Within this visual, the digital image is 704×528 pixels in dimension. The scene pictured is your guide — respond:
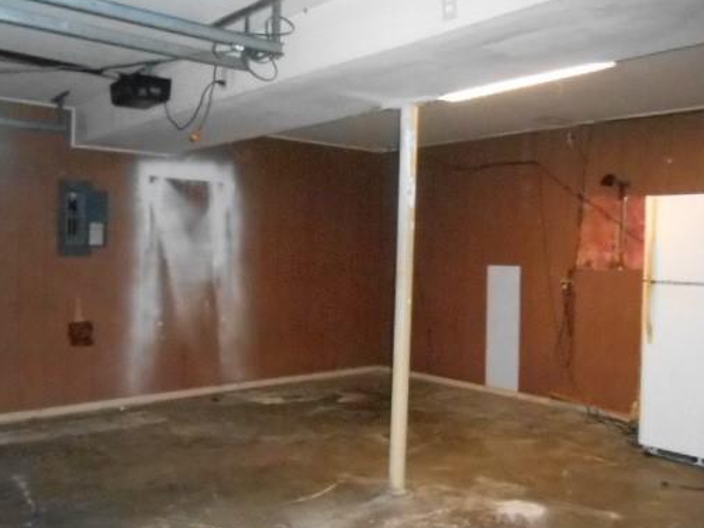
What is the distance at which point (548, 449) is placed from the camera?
15.7 feet

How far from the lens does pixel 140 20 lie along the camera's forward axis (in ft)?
9.24

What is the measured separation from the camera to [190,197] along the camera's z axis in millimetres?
6347

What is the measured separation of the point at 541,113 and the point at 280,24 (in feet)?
9.90

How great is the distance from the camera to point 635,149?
18.9 feet

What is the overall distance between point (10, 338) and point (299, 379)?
9.43ft

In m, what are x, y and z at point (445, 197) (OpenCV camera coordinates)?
(1.01, -0.71, 7.32)

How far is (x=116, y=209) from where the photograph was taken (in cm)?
590

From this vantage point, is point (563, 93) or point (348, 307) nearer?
point (563, 93)

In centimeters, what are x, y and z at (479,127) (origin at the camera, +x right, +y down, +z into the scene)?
(118, -127, 631)

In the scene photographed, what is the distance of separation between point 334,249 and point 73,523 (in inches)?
178

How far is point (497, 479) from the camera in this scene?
4.15 m

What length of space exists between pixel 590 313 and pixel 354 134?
2797 mm

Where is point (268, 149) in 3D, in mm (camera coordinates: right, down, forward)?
(-858, -1165, 6897)

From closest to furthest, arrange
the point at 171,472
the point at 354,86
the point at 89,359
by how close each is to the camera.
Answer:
the point at 354,86 → the point at 171,472 → the point at 89,359

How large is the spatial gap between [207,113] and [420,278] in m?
3.96

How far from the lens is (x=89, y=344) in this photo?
18.8 ft

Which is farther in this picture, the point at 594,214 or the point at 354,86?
the point at 594,214

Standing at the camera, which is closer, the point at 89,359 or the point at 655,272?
the point at 655,272

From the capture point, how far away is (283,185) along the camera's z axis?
702cm

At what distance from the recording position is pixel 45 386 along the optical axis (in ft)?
18.1

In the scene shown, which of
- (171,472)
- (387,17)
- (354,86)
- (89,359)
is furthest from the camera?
(89,359)

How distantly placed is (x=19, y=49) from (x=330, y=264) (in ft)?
13.5
